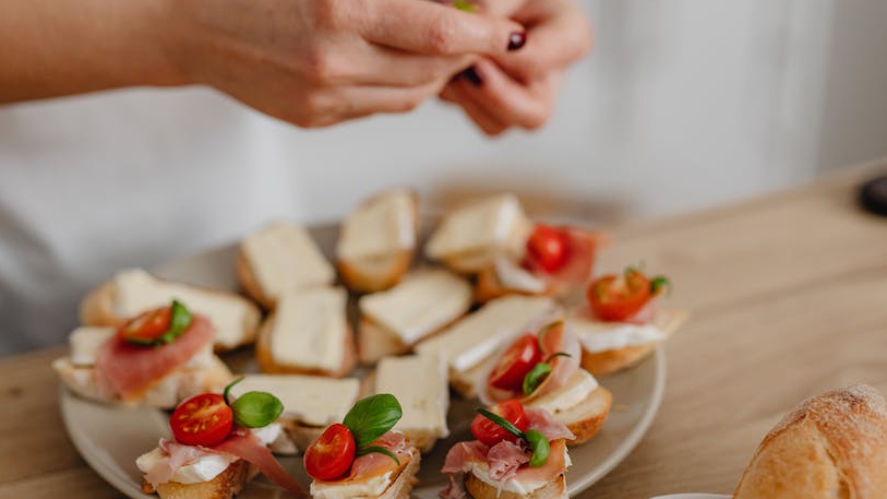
[request] Distance of the prosciutto slice at (150,359) from the lens (inches)?
[reply] 27.8 in
[request] how long the sliced cherry tomato at (620,295) is (inches)?
[reply] 1.2 in
[request] From the sliced cherry tomato at (620,295), how far is the prosciutto slice at (150,359) (inches)?
[reply] 8.8 in
